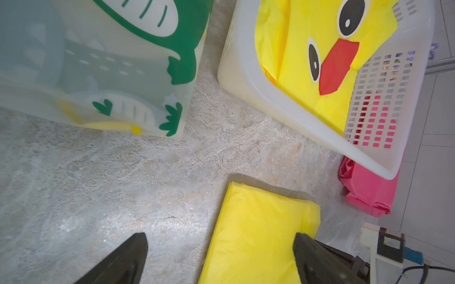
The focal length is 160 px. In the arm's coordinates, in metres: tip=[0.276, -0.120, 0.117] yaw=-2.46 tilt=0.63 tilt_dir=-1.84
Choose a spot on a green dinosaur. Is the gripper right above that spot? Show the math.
Green dinosaur: pixel (193, 10)
Going straight down, the gripper lands at: (176, 183)
Error right in the picture ≈ 0.010 m
Error up in the picture ≈ 0.155 m
Picture right, in the arm's axes = (cos(yaw), sin(yaw)) = (cos(-2.46), sin(-2.46)) = (-0.777, -0.630)
Picture up, in the arm's axes = (-sin(yaw), cos(yaw)) = (0.630, -0.777)
Move = error right * picture right + error up * picture up = 0.010 * (-0.777, -0.630) + 0.155 * (0.630, -0.777) = (0.090, -0.127) m
New position = tip + move = (0.276, -0.120) + (0.090, -0.127) = (0.366, -0.247) m
Distance to move = sqrt(0.090^2 + (-0.127)^2) = 0.156 m
Lined up (within 0.02 m)? 0.156 >= 0.02, so no
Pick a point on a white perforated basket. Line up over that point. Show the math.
White perforated basket: pixel (389, 79)
Going straight down, the gripper lands at: (176, 183)
Error right in the picture ≈ 0.367 m
Error up in the picture ≈ 0.140 m
Picture right, in the arm's axes = (cos(yaw), sin(yaw)) = (cos(-2.46), sin(-2.46)) = (-0.777, -0.630)
Picture up, in the arm's axes = (-sin(yaw), cos(yaw)) = (0.630, -0.777)
Move = error right * picture right + error up * picture up = 0.367 * (-0.777, -0.630) + 0.140 * (0.630, -0.777) = (-0.197, -0.340) m
New position = tip + move = (0.276, -0.120) + (-0.197, -0.340) = (0.079, -0.460) m
Distance to move = sqrt((-0.197)^2 + (-0.340)^2) = 0.393 m
Lined up before moving (within 0.02 m)? 0.393 >= 0.02, so no
